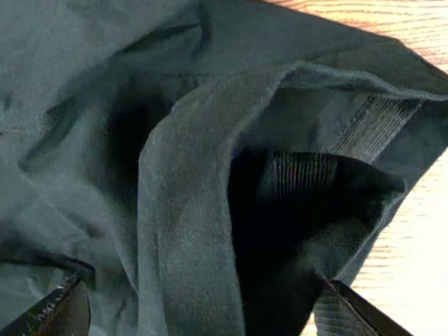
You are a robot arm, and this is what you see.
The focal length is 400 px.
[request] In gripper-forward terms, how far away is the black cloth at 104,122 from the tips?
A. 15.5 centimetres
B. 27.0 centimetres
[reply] A.
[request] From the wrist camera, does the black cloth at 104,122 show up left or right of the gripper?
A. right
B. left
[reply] B.
